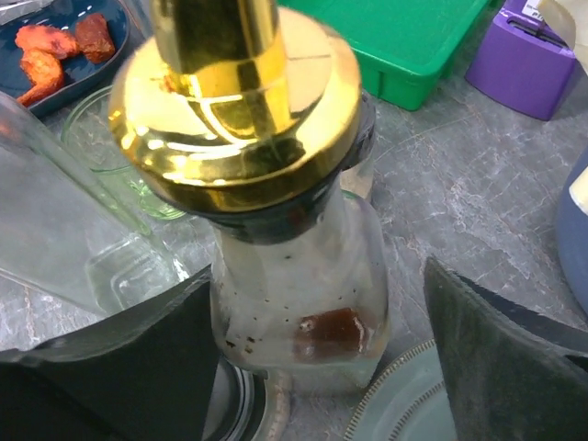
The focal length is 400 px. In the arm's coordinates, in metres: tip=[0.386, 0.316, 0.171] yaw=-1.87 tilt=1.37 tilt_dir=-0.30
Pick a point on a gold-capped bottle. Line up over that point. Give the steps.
Gold-capped bottle: pixel (233, 115)
Going straight down, the gripper lands at: (327, 267)
Gap right in the picture ≈ -0.013 m
Gap up in the picture ≈ -0.009 m (measured parallel to the ground, though from here the point appears above the landing spot)
Picture right, in the arm's axes = (cos(yaw), sin(yaw)) = (cos(-1.87), sin(-1.87)) = (-0.295, -0.956)
Picture up, in the arm's axes = (-sin(yaw), cos(yaw)) = (0.956, -0.295)
Move = gap right * picture right + gap up * picture up = -0.013 * (-0.295, -0.956) + (-0.009) * (0.956, -0.295) = (-0.005, 0.015) m
New position = tip + move = (0.386, 0.316) + (-0.005, 0.015) = (0.381, 0.331) m
Length of the move = sqrt((-0.005)^2 + 0.015^2) = 0.016 m
Lined up already (within 0.02 m)? 0.016 < 0.02, so yes
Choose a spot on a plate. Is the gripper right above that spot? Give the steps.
Plate: pixel (404, 411)
Going straight down, the gripper lands at: (327, 267)
Gap right in the picture ≈ 0.048 m
Gap up in the picture ≈ -0.044 m
Picture right, in the arm's axes = (cos(yaw), sin(yaw)) = (cos(-1.87), sin(-1.87)) = (-0.295, -0.956)
Picture up, in the arm's axes = (-sin(yaw), cos(yaw)) = (0.956, -0.295)
Move = gap right * picture right + gap up * picture up = 0.048 * (-0.295, -0.956) + (-0.044) * (0.956, -0.295) = (-0.056, -0.033) m
New position = tip + move = (0.386, 0.316) + (-0.056, -0.033) = (0.330, 0.283) m
Length of the move = sqrt((-0.056)^2 + (-0.033)^2) = 0.065 m
Lined up (within 0.02 m)? 0.065 >= 0.02, so no
